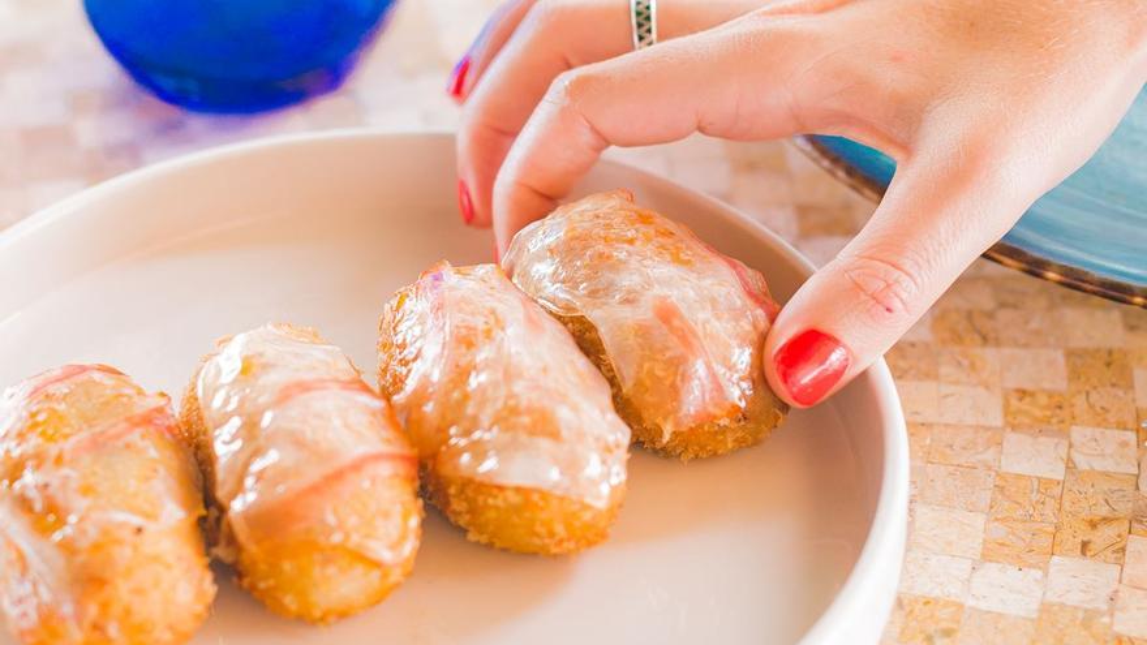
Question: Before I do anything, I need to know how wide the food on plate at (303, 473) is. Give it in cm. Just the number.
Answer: 4.2

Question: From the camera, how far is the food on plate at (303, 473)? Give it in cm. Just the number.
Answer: 37.0

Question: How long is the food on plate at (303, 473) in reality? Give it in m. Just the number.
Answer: 0.060

